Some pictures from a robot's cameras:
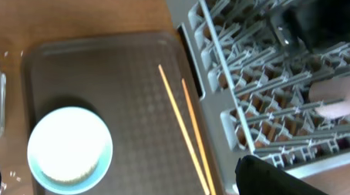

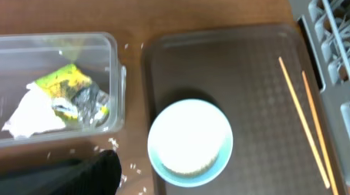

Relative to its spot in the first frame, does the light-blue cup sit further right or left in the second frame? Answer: right
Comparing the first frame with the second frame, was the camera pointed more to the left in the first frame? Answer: no
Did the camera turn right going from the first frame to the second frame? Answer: no
